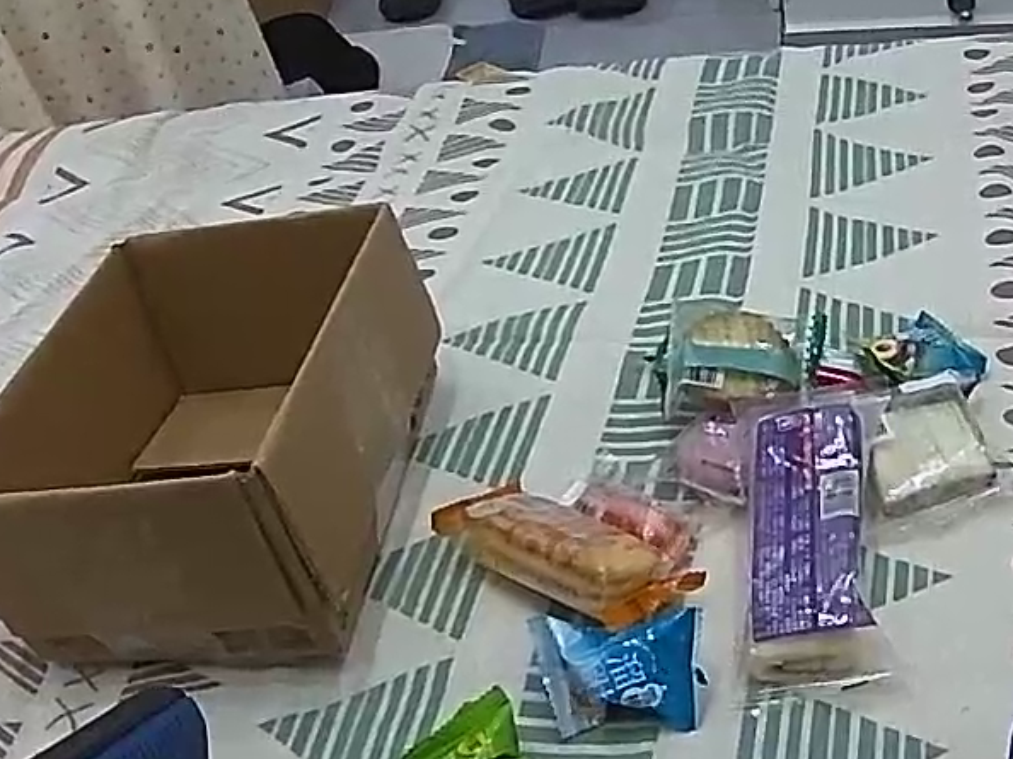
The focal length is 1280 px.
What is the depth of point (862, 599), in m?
0.431
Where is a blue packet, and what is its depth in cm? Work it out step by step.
Pixel: (601, 672)
Opposite edges: (538, 677), (693, 668)
Span in pixels = √((693 - 538)² + (677 - 668)²) = 155 px
Physical span ≈ 5.7 cm
Depth = focal length × physical span / span in pixels = 1280 × 5.7 / 155 = 47.1 cm
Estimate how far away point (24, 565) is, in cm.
45.4
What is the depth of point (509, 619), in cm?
48.8
